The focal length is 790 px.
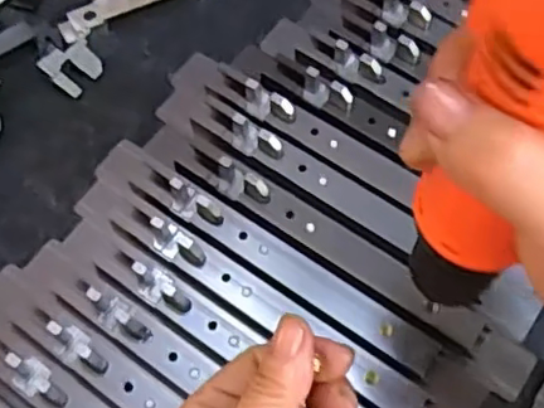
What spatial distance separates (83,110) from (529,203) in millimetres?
298

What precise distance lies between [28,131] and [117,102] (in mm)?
50

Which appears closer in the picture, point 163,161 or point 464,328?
point 464,328

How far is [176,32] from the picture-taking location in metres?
0.46

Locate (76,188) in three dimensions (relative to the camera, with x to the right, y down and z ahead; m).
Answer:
(-0.100, -0.008, 0.400)

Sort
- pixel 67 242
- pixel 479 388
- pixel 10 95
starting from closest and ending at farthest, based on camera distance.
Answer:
pixel 479 388
pixel 67 242
pixel 10 95

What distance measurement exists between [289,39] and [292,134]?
7.3 cm

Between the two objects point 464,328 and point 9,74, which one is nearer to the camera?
point 464,328

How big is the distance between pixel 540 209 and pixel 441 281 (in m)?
0.12

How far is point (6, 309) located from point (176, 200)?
0.303 ft

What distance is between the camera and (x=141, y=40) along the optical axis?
45.4cm

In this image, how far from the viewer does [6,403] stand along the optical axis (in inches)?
13.32

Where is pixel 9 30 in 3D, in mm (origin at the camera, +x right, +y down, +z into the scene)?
(-150, -99, 443)

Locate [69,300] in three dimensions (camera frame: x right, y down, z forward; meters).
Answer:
(-0.093, 0.044, 0.364)

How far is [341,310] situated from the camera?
35.5 centimetres

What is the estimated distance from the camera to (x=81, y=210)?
39.3cm

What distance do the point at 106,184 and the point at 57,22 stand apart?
118 mm

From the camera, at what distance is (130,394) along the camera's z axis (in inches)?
13.31

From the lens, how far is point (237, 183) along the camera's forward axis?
0.39 metres

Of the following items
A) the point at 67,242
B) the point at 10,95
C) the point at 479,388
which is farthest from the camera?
the point at 10,95

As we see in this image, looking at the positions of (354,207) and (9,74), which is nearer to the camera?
(354,207)

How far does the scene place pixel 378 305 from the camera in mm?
357

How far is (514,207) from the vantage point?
0.18 meters
